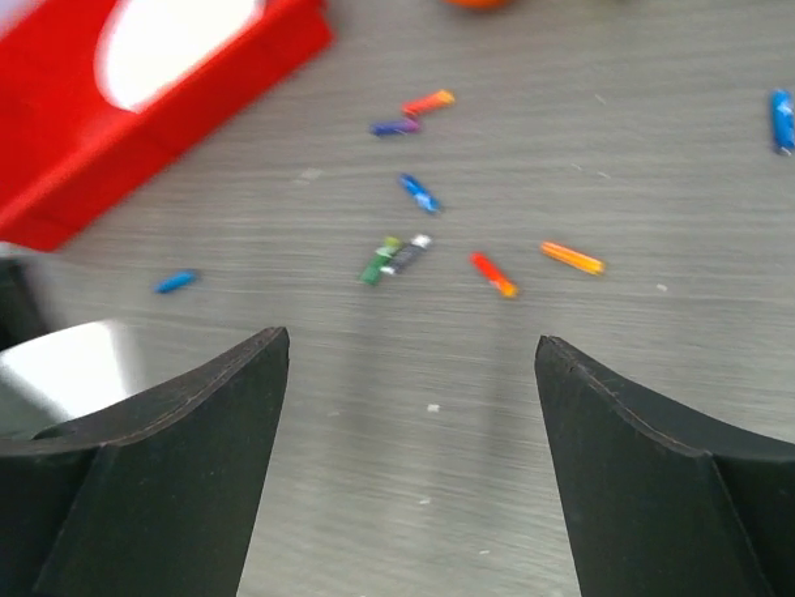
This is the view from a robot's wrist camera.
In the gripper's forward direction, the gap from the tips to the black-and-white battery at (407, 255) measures 7.4 in.
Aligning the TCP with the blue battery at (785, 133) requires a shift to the right.
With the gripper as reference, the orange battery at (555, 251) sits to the right.
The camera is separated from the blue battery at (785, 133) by 12.5 in.
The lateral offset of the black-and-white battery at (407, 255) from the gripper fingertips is 0.3 in to the left.
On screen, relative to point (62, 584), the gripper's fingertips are higher.
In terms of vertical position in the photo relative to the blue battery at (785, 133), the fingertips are further down.
